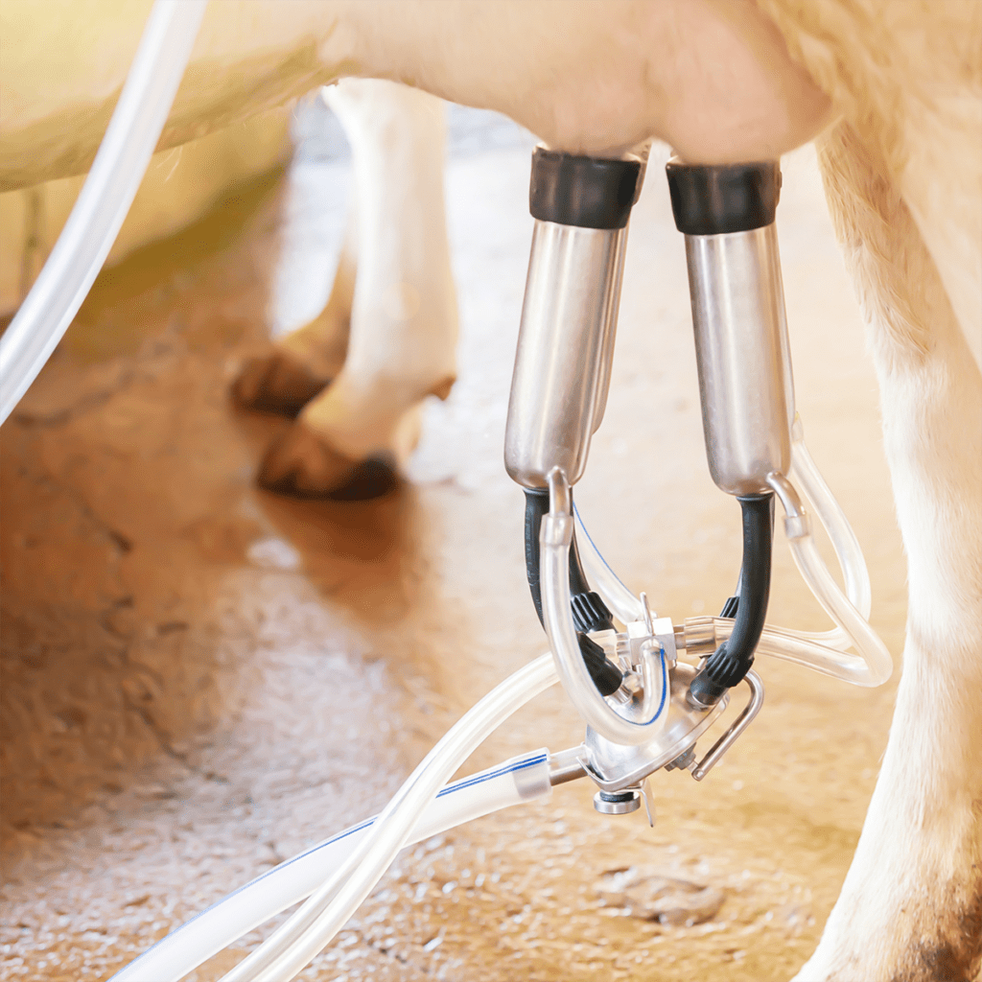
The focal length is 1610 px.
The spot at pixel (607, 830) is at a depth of 122 cm.
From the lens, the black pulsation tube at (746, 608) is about 88 cm away.
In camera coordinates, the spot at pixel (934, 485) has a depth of 100 cm.
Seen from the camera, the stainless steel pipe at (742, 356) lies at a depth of 84 cm.
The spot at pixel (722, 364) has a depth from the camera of 85 cm.
